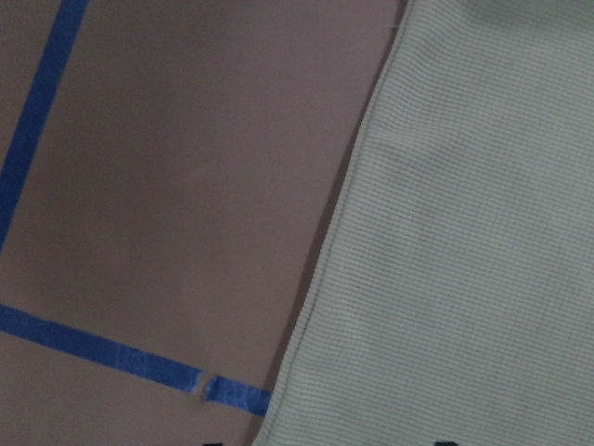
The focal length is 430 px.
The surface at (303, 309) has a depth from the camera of 16.7 cm.
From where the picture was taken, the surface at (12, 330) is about 16.2 cm away.
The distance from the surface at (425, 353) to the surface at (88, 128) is 15.8 cm.
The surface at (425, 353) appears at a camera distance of 16.7 cm.
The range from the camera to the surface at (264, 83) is 17.2 cm.
